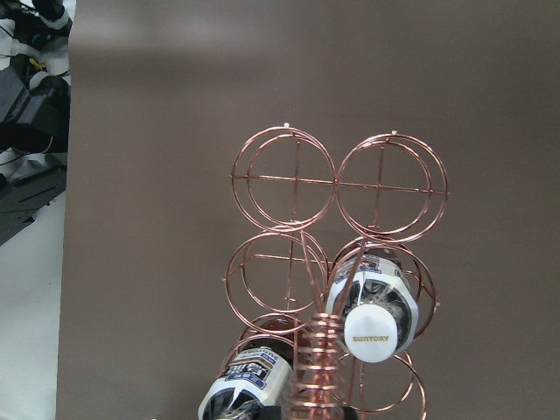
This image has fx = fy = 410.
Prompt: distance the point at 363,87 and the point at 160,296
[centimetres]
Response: approximately 40.2 cm

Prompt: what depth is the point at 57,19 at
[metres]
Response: approximately 0.606 m

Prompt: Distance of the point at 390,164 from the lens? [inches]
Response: approximately 21.1 in

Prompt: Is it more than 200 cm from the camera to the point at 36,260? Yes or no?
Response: no

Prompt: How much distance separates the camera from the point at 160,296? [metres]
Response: approximately 0.584 m

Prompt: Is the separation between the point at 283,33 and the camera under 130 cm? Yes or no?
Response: yes

